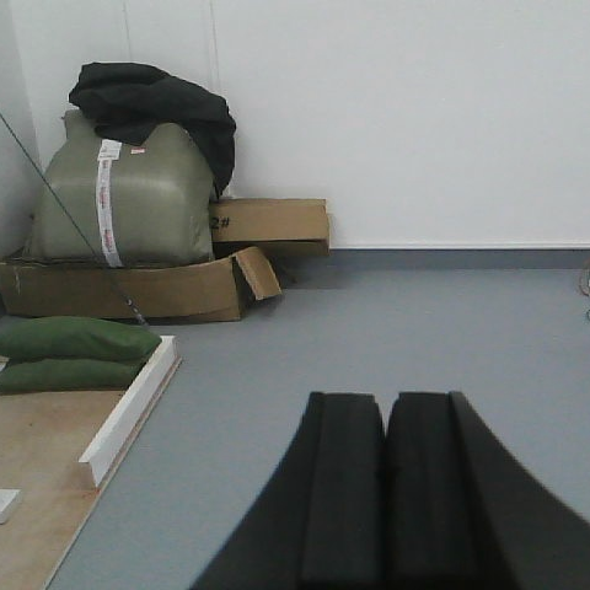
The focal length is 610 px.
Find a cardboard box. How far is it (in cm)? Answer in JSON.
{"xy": [283, 226], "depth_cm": 245.4}
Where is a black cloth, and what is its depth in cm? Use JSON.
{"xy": [128, 97], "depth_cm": 225.6}
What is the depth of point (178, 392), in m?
1.84
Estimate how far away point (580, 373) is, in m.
1.95
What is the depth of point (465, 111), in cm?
257.8
